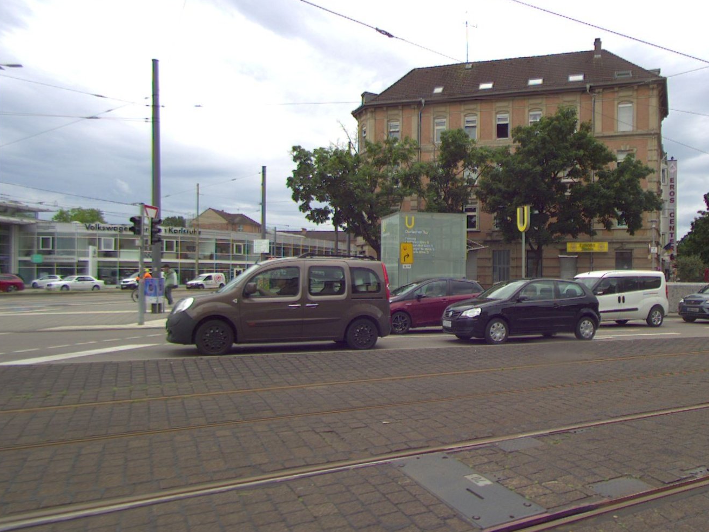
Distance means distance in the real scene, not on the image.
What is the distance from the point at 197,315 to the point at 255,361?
6.87 feet

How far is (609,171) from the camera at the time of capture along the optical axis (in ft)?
102

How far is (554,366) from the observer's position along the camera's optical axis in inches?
310

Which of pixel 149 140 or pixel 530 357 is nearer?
pixel 530 357

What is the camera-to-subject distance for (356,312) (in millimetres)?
10559

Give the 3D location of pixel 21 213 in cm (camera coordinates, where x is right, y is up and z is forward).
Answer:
(-3822, 587, 6722)

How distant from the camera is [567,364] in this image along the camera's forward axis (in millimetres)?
8063

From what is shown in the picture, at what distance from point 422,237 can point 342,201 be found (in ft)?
41.1

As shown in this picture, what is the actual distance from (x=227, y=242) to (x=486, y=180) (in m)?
52.3

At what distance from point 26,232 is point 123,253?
1141 cm

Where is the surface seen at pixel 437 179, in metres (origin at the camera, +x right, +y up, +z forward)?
(5.86, 5.88, 37.11)

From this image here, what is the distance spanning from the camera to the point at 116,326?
49.9 ft

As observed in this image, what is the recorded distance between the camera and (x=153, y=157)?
20643mm

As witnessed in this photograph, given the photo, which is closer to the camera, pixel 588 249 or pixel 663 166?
pixel 588 249

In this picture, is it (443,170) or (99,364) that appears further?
(443,170)

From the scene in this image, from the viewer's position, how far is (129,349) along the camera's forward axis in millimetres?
10044

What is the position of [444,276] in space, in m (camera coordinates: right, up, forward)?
(4.24, -0.48, 24.67)

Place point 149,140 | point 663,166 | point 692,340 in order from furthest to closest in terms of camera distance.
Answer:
point 663,166
point 149,140
point 692,340

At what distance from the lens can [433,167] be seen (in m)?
36.2

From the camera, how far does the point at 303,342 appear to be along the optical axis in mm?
11090

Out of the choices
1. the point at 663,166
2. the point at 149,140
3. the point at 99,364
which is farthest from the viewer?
the point at 663,166

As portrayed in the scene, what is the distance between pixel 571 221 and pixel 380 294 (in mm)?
24983

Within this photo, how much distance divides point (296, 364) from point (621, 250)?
36999 mm
